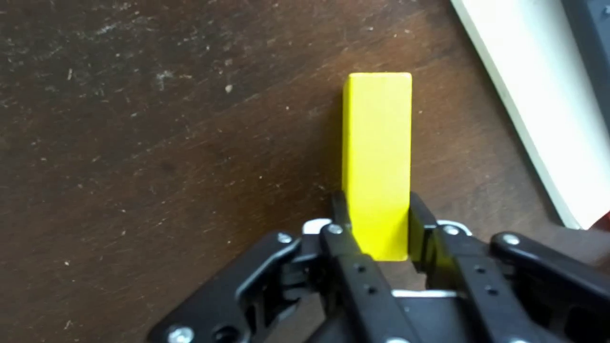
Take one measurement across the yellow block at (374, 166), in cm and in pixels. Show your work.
Physical size ≈ 3.0 cm
Opposite edges: (342, 166), (411, 167)
Size in pixels = √((411 − 342)² + (167 − 166)²) = 69 px
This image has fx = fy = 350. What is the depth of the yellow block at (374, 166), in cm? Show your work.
Distance = focal length × physical size / size in pixels = 350 × 3.0 / 69 = 15.2 cm
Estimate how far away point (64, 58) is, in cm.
15.9
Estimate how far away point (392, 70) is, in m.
0.180
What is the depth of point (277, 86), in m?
0.172
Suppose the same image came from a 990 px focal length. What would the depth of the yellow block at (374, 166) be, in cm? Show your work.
Distance = focal length × physical size / size in pixels = 990 × 3.0 / 69 = 43.0 cm
